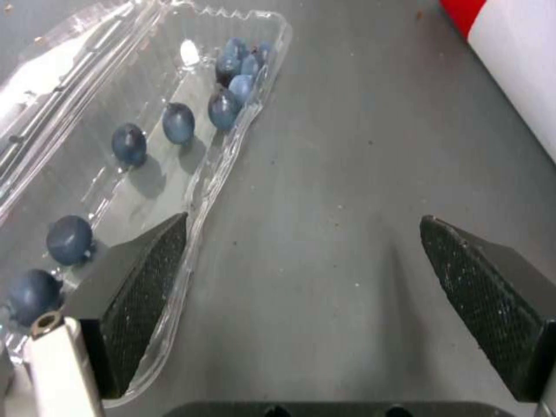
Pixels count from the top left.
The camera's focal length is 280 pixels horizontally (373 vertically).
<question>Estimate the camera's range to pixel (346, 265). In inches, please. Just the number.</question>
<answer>5.5</answer>
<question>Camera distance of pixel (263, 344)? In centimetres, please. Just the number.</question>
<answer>12.3</answer>
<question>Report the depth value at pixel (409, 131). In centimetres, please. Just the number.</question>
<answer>18.1</answer>
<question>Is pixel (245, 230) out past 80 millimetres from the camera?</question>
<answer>yep</answer>
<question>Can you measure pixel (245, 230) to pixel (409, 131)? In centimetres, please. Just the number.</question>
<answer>11.6</answer>
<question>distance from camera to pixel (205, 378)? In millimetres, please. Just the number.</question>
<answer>118</answer>
